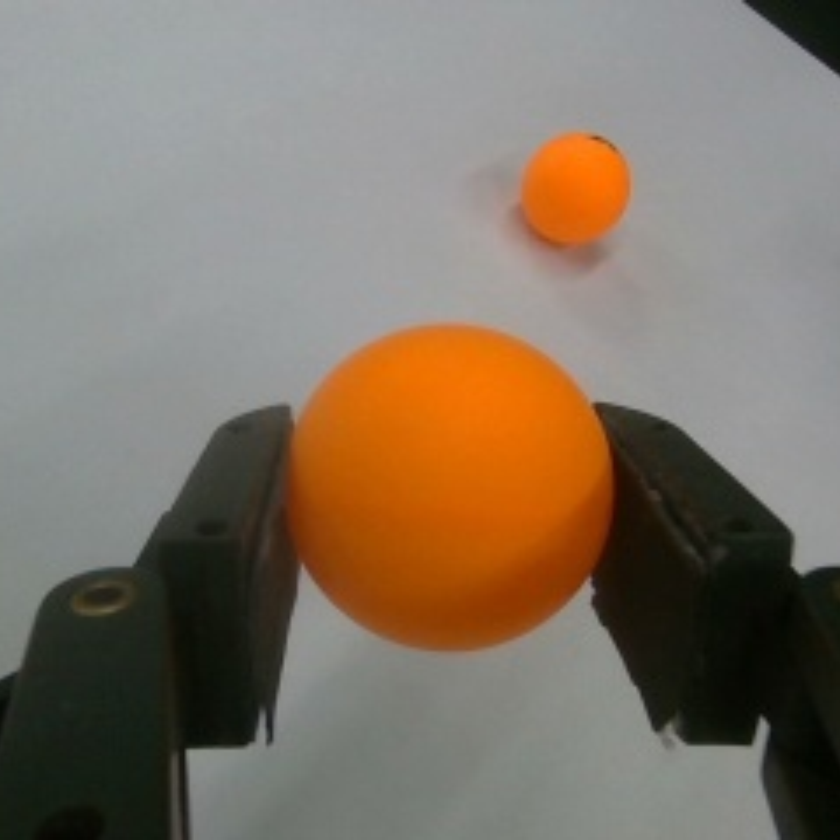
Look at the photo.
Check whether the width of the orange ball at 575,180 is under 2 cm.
no

